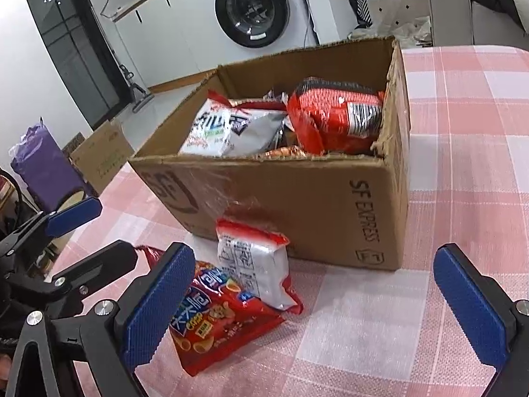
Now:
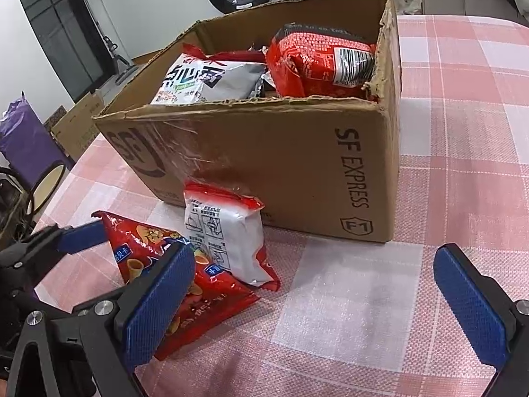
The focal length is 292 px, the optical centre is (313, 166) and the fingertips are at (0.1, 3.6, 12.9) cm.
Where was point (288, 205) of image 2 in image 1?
[310, 240]
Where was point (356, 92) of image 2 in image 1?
[366, 147]
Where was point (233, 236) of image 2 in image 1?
[263, 267]
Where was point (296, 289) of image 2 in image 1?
[318, 311]
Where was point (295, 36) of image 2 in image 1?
[313, 93]
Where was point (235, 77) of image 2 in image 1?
[259, 125]
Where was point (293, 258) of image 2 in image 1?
[314, 285]
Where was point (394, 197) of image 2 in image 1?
[403, 230]
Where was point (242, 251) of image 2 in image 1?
[271, 280]
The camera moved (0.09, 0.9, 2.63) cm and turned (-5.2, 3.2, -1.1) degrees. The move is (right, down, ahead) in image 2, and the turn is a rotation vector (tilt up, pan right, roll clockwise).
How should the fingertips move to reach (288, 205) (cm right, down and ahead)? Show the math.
Match in image 1: (310, 240)
Lens distortion: small
Corrected for the turn = (310, 240) rotated by (5.2, -3.2, 1.1) degrees = (293, 212)
Shift in y = 212 − 205 = 7 px, too small to triangulate
Depth ≈ 17.0 cm
Right of the camera = (x − centre x) × depth / focal length = (288 − 313) × 17.0 / 292 = -1.5 cm
Down from the camera = (y − centre y) × depth / focal length = (205 − 166) × 17.0 / 292 = 2.3 cm
Offset = (right, down, depth) − fingertips = (-1.5, 2.3, 17.0) − (0.1, 3.6, 12.9) = (-1.6, -1.3, 4.1) cm
Between the fingers? no
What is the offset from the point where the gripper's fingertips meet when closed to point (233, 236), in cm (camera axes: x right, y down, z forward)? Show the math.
Match in image 1: (263, 267)
Lens distortion: small
Corrected for the turn = (263, 267) rotated by (5.2, -3.2, 1.1) degrees = (246, 238)
Shift in x = 246 − 233 = 13 px
Pixels from centre = 246 − 313 = -67 px
Depth = (focal length × move right − pixels from centre × move ahead) / shift = (292 × 0.09 − (-67) × 2.63) / 13 = (26.28 − (-176.21)) / 13 = 202.49 / 13 = 15.6 cm
Right of the camera ≈ -4.5 cm
Down from the camera ≈ 3.9 cm
Offset = (right, down, depth) − fingertips = (-4.5, 3.9, 15.6) − (0.1, 3.6, 12.9) = (-4.6, 0.3, 2.7) cm
Between the fingers? no
